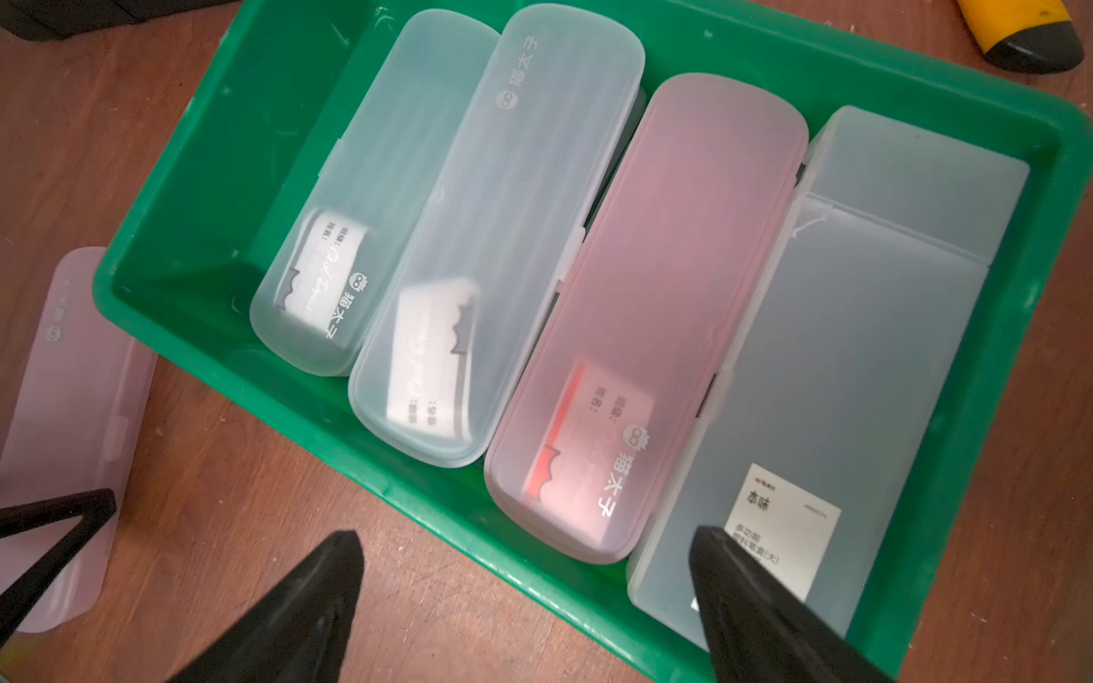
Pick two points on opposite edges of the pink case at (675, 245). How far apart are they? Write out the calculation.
Real span ~ 21.8 cm
Opposite edges: (541, 540), (749, 85)
Apparent span = sqrt((749 - 541)**2 + (540 - 85)**2) = 500 px
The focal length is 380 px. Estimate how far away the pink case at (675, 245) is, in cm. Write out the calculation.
Distance = focal length * real span / apparent span = 380 * 21.8 / 500 = 16.6 cm
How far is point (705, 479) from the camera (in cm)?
14.9
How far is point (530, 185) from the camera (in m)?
0.19
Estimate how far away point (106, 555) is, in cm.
23.3
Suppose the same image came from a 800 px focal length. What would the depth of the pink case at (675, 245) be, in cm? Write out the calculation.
Distance = focal length * real span / apparent span = 800 * 21.8 / 500 = 34.9 cm
